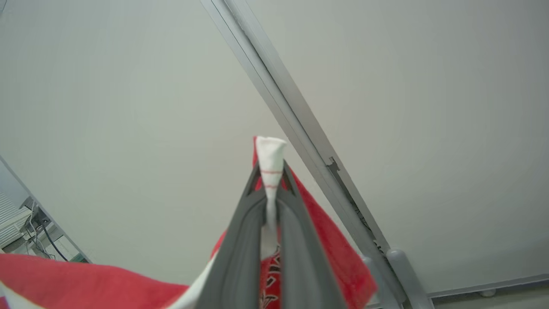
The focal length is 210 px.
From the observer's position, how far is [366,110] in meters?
0.379

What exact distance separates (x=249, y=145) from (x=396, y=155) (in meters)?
0.297

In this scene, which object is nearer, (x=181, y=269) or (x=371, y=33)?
(x=371, y=33)

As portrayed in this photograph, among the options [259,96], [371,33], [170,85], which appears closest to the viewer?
[371,33]

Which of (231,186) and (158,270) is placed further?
(158,270)

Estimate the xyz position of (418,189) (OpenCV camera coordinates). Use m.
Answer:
(0.286, 0.074, 0.406)

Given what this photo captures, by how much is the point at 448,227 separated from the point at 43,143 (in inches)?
44.43

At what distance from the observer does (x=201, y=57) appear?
42.3 centimetres

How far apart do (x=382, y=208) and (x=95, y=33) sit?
29.54 inches

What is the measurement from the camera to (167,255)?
2.203ft

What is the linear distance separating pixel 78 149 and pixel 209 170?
1.431ft

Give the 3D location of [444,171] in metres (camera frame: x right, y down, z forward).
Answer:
(0.320, 0.036, 0.381)

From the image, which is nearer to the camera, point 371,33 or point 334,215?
point 371,33

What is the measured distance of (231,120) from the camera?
0.454 m

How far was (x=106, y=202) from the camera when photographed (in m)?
0.655

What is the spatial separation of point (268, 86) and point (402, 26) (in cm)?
24.3

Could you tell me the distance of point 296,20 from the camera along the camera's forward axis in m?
0.357

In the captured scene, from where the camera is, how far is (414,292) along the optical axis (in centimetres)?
49.0

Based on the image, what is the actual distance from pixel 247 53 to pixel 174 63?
164mm

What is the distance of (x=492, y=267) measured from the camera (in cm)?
42.3

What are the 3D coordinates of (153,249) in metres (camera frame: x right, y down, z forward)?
(-0.397, 0.326, 0.682)

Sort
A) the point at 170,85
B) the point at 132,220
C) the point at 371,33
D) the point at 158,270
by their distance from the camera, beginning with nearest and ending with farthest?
the point at 371,33 < the point at 170,85 < the point at 132,220 < the point at 158,270

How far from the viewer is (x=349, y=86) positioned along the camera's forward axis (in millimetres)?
372
